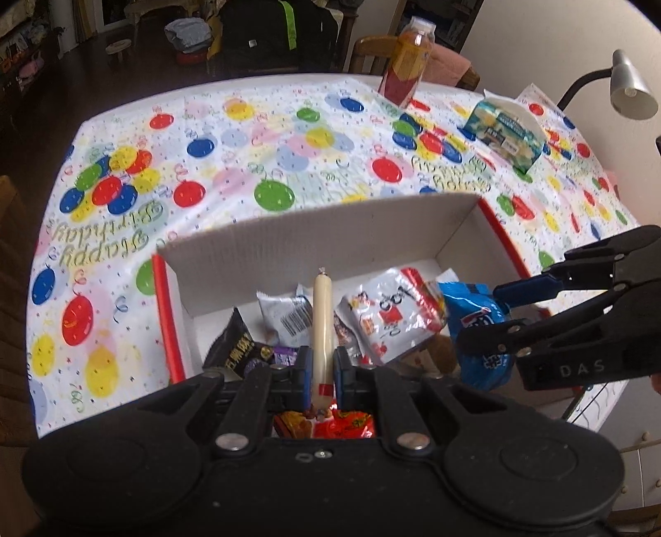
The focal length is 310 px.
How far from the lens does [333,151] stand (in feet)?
1.33

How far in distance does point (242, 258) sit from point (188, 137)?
28.0 centimetres

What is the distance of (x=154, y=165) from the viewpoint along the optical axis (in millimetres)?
341

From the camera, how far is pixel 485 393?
79mm

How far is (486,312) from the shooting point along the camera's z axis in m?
0.17

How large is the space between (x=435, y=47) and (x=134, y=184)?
0.98 m

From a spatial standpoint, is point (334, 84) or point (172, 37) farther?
point (172, 37)

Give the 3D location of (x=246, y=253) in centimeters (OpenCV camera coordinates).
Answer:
(-5.6, -2.0, 21.5)

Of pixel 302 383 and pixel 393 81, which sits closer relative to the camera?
pixel 302 383

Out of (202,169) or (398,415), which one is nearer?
(398,415)

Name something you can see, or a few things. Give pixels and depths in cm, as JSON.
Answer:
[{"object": "orange drink bottle", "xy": [407, 66], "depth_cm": 42.8}, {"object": "tissue pack", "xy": [506, 134], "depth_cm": 46.8}, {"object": "open cardboard box", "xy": [331, 231], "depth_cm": 23.3}, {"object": "pale sausage stick", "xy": [322, 318], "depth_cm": 17.1}, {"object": "tablecloth", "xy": [248, 136], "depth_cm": 39.2}, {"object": "barcode", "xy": [287, 316], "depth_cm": 24.5}]

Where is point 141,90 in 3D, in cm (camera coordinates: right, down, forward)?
(-128.6, -134.0, 157.3)

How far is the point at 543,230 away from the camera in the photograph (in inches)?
16.60

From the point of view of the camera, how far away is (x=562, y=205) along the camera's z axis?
0.48m

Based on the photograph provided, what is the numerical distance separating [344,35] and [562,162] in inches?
68.10

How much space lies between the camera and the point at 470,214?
0.899 feet

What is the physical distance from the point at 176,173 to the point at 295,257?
223 mm

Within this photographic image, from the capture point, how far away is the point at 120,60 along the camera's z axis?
1.80 metres
